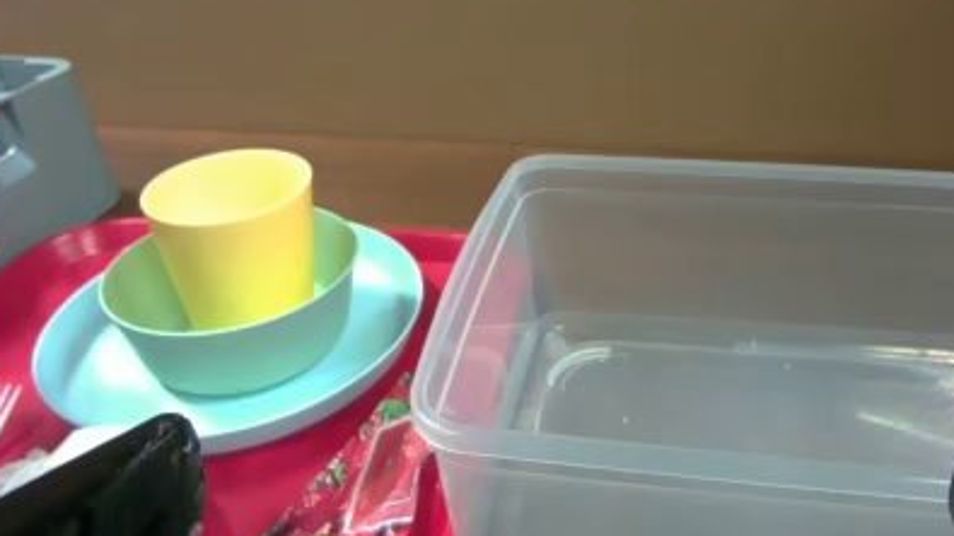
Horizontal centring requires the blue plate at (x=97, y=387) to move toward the right.
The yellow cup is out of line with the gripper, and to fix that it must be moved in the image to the right.
